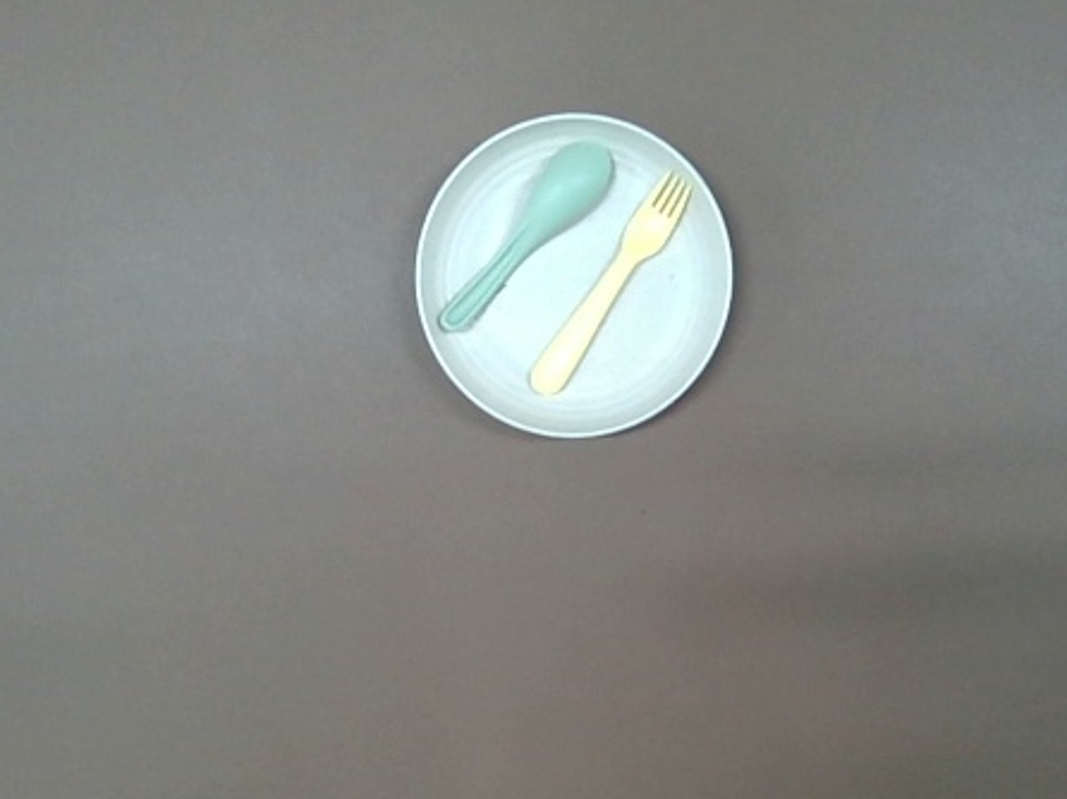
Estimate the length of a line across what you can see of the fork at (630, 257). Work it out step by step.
Real span ≈ 16.5 cm
Edge pixels: (539, 394), (684, 177)
Span in the image = sqrt((684 - 539)^2 + (394 - 177)^2) = 261 px
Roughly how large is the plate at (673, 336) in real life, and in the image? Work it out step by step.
Real span ≈ 20.2 cm
Edge pixels: (574, 116), (574, 438)
Span in the image = 438 - 116 = 322 px
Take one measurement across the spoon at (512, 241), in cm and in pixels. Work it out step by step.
Real span ≈ 14.9 cm
Edge pixels: (438, 316), (606, 148)
Span in the image = sqrt((606 - 438)^2 + (316 - 148)^2) = 238 px
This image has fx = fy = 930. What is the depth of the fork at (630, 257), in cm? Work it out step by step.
Distance from the camera = focal length * real span / span in the image = 930 * 16.5 / 261 = 58.8 cm
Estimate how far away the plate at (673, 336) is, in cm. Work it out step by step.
Distance from the camera = focal length * real span / span in the image = 930 * 20.2 / 322 = 58.3 cm
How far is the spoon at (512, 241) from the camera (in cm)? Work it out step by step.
Distance from the camera = focal length * real span / span in the image = 930 * 14.9 / 238 = 58.2 cm
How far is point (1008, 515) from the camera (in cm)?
62.4
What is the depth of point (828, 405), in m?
0.61
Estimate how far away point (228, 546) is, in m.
0.64
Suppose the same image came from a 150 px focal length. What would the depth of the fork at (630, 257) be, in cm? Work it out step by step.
Distance from the camera = focal length * real span / span in the image = 150 * 16.5 / 261 = 9.5 cm
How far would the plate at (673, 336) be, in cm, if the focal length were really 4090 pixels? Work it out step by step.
Distance from the camera = focal length * real span / span in the image = 4090 * 20.2 / 322 = 256.6 cm
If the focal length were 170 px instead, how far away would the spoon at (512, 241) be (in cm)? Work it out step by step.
Distance from the camera = focal length * real span / span in the image = 170 * 14.9 / 238 = 10.6 cm
